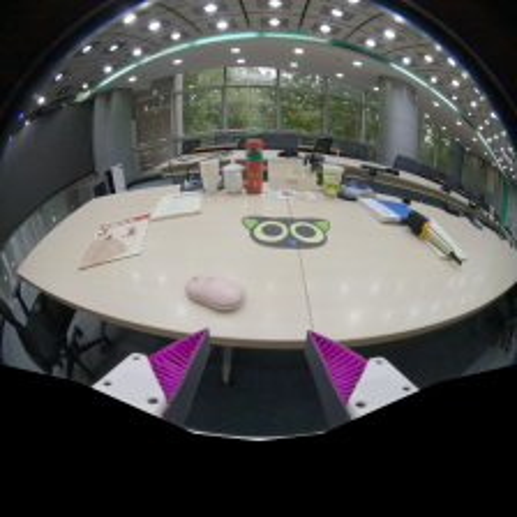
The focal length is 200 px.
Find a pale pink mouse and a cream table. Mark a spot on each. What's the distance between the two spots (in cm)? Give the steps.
Pale pink mouse: pixel (215, 291), depth ≈ 30.8 cm
Cream table: pixel (301, 289), depth ≈ 35.0 cm
Gap in the image plane ≈ 14.2 cm
Depth gap = 35.0 - 30.8 = 4.2 cm
Distance = √(gap in the image plane² + depth gap²) = √(14.2² + 4.2²) = 14.8 cm
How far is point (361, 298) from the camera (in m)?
0.326
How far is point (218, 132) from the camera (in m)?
4.481
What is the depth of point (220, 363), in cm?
96.0
